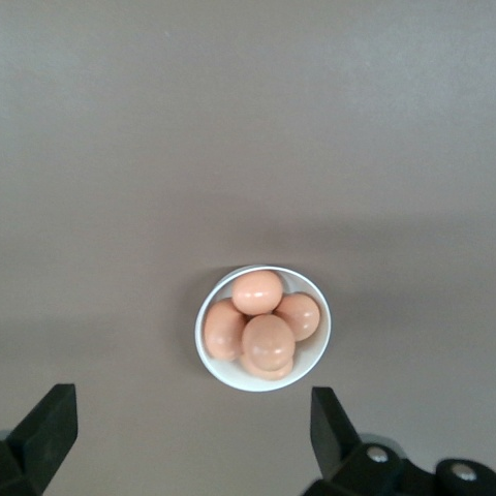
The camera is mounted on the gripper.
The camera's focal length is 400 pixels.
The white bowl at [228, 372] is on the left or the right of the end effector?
right
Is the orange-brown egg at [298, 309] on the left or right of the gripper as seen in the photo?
right
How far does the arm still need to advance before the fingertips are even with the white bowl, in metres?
0.18
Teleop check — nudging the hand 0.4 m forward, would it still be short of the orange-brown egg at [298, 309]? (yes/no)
No.
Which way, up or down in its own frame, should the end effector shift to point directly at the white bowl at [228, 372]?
down
